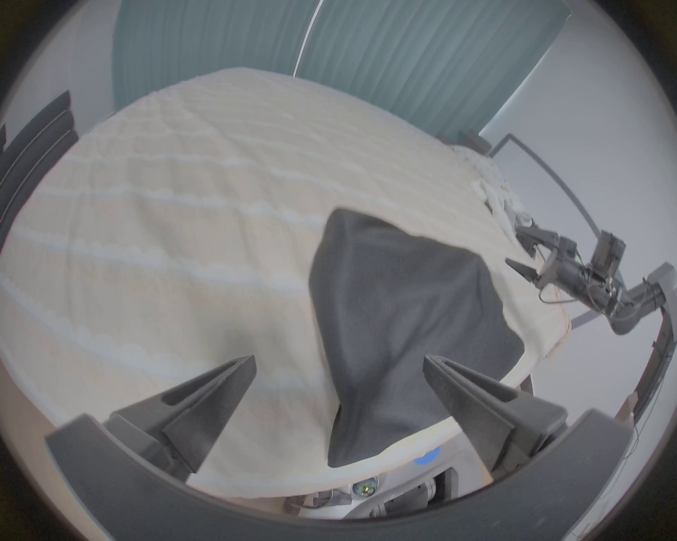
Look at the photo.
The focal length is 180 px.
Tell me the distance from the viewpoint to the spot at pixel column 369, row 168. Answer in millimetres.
Roughly 312 mm from the viewpoint.
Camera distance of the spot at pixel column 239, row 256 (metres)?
About 0.142 m.
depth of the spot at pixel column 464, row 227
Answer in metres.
That's 0.370 m.
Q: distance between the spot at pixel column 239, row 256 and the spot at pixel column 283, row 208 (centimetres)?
approx 7.4 cm
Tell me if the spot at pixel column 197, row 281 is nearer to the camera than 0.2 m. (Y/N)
Y
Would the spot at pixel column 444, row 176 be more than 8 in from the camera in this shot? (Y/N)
Y
